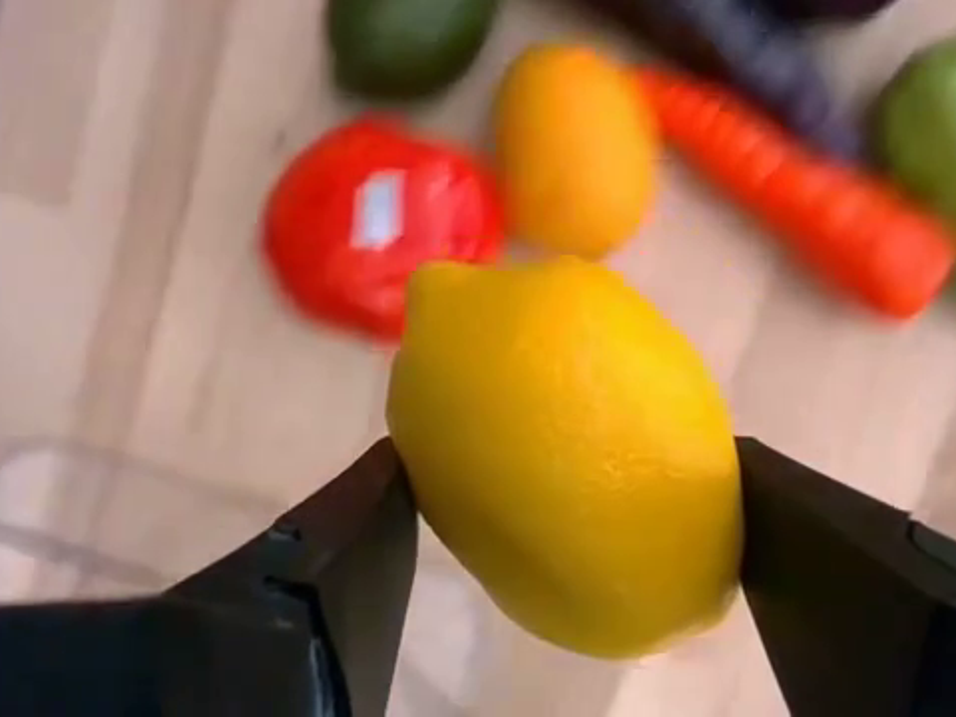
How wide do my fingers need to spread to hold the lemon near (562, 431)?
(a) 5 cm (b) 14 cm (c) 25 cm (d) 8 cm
a

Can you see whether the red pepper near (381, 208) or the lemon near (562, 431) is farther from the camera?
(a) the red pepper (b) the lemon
a

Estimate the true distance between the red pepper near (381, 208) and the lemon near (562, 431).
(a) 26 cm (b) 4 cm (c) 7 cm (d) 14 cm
d

